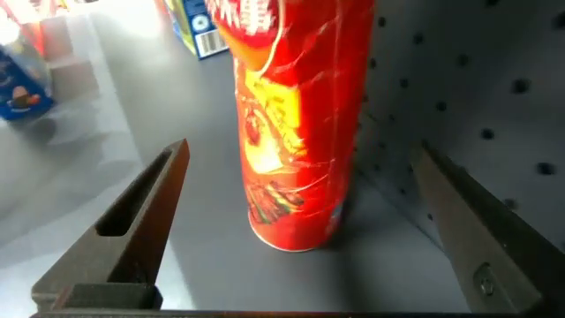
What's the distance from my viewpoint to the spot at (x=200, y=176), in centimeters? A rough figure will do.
25 centimeters.
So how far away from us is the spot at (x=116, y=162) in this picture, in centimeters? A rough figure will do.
27 centimeters.
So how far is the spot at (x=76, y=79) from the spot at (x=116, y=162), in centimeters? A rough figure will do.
17 centimeters.
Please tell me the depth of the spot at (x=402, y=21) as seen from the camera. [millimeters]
139 millimeters.
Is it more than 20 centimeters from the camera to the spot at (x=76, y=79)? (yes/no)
Yes.
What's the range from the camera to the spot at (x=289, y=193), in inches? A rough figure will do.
6 inches.
